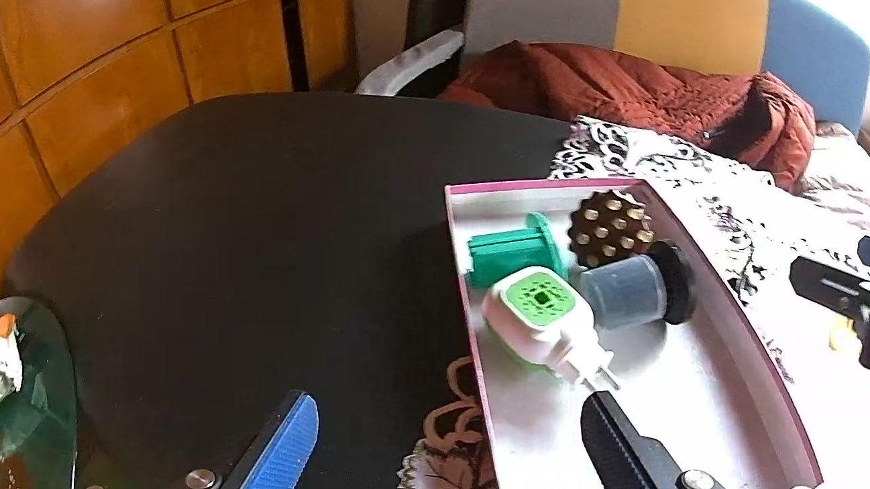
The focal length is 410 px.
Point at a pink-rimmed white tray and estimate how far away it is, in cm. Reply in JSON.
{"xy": [787, 404], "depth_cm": 18.2}
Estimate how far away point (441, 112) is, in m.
0.510
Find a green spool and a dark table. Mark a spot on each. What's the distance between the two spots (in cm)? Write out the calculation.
Green spool: at (512, 253), depth ≈ 26.4 cm
Dark table: at (243, 243), depth ≈ 33.1 cm
Difference across the image ≈ 22.1 cm
Depth difference = 33.1 - 26.4 = 6.7 cm
Total distance = sqrt(difference across the image^2 + depth difference^2) = sqrt(22.1^2 + 6.7^2) = 23.1 cm
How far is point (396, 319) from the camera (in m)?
0.273
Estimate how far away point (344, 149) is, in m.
0.441
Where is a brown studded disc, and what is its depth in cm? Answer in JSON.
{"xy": [612, 229], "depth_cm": 26.8}
